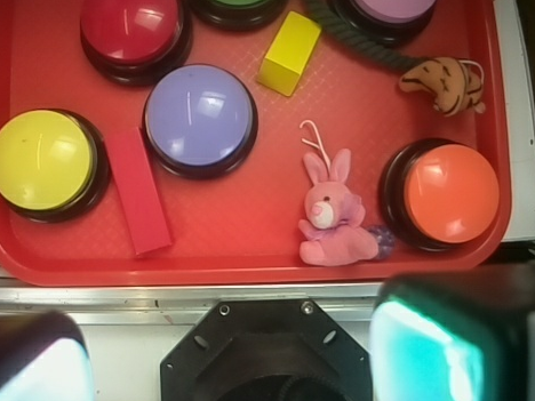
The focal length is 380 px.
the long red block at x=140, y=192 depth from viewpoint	27.9 centimetres
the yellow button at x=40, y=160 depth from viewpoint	25.9 centimetres
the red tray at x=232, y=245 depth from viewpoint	28.9 centimetres
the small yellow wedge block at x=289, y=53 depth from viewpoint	27.7 centimetres
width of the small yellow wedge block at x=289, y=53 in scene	3.0 centimetres
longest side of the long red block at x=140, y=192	9.2 centimetres
